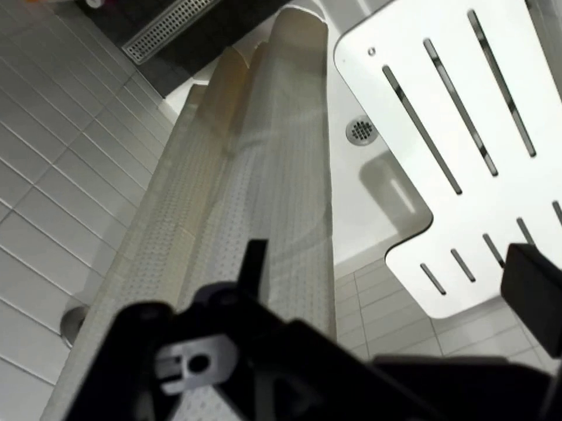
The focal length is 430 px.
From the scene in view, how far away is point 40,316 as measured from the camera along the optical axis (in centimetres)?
68.5

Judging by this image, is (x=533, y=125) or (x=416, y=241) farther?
(x=416, y=241)

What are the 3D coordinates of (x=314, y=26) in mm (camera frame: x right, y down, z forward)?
(81, -445, 1035)

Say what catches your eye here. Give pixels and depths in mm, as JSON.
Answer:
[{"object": "white slotted bench", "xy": [461, 216], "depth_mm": 1060}, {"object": "curtain", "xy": [290, 145], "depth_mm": 550}]

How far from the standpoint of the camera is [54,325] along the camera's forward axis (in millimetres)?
697

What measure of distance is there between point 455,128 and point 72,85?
89.9cm

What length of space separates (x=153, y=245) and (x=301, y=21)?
2.378 feet

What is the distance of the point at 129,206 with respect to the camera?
3.301 ft

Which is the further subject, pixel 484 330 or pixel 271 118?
pixel 484 330

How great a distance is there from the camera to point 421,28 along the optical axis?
2.613ft

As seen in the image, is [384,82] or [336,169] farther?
[336,169]

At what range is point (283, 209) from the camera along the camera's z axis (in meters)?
0.455

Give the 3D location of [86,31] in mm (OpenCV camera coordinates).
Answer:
(-543, -505, 1248)

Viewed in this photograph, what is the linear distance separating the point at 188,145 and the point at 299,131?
0.980 ft

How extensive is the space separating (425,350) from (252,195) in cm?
108.6

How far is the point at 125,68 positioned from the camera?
131.3 centimetres

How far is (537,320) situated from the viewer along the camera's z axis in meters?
0.133

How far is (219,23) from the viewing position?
4.085 feet
